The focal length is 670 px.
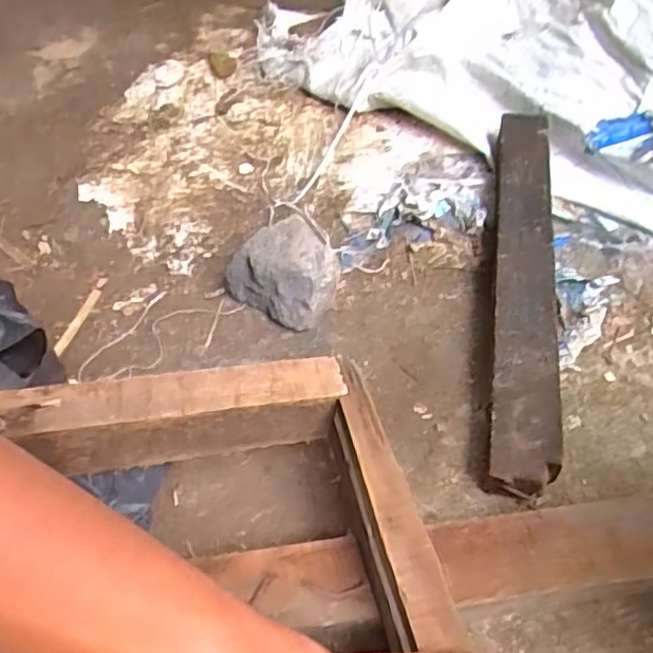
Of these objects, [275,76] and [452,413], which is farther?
[275,76]

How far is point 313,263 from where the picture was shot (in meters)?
0.620

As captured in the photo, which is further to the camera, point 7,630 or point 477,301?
point 477,301

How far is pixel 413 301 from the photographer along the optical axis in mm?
681

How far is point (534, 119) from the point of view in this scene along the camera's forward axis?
79.7 centimetres

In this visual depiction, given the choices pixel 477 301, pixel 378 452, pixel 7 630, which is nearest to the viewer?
pixel 7 630

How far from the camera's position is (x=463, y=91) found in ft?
2.854

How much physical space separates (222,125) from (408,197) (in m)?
0.309

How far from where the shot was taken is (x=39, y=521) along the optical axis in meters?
0.259

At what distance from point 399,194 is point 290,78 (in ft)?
1.043

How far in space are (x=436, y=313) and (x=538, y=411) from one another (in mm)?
163

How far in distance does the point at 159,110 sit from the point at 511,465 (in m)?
0.678

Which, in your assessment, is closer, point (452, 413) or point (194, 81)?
point (452, 413)

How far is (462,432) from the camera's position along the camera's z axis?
58.0 cm

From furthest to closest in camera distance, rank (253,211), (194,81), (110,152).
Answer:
(194,81)
(110,152)
(253,211)

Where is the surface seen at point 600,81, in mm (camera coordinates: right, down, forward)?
(327, -292, 799)

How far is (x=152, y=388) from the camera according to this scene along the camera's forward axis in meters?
0.471

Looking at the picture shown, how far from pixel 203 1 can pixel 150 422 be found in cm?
91.2

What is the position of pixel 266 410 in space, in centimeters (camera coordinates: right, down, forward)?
(-4.3, 6.1, 48.5)

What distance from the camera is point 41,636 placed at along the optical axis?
0.847ft

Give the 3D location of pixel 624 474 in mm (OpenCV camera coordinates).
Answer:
(245, 122, 550)

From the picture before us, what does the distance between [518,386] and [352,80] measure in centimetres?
52.1

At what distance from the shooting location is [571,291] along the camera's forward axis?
26.41 inches
